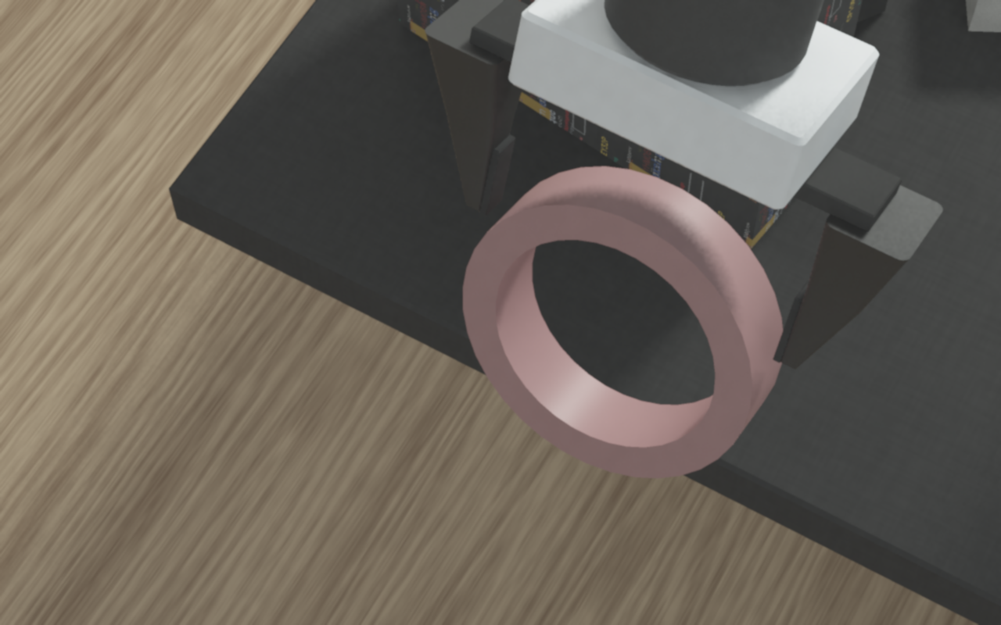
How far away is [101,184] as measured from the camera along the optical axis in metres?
1.779

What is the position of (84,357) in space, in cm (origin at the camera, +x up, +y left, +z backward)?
(-3.8, 34.7, -169.4)

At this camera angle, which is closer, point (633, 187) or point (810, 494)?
point (633, 187)

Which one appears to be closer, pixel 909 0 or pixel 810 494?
pixel 810 494

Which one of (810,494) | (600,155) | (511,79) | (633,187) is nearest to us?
(511,79)

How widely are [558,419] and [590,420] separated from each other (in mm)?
10

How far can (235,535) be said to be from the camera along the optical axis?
161.3cm

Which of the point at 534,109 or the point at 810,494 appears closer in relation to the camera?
the point at 810,494

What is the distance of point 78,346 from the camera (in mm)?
1699

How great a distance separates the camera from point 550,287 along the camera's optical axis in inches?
35.20

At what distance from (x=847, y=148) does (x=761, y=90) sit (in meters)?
0.397

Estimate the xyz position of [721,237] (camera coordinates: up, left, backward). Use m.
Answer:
(0.022, -0.066, -0.603)

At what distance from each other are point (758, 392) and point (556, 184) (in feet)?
0.289

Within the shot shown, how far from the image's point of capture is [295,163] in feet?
3.042

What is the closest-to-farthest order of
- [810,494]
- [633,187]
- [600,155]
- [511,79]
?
[511,79]
[633,187]
[810,494]
[600,155]

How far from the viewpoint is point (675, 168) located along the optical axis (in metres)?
0.894

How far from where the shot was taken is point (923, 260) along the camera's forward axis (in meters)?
0.899

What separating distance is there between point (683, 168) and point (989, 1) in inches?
6.92

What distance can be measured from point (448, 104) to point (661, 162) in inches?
11.90

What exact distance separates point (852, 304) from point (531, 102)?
1.260 feet

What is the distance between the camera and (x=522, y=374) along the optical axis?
0.654 meters

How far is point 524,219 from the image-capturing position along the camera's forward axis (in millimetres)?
615

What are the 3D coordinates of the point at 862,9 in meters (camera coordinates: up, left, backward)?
(0.143, -0.171, -0.956)
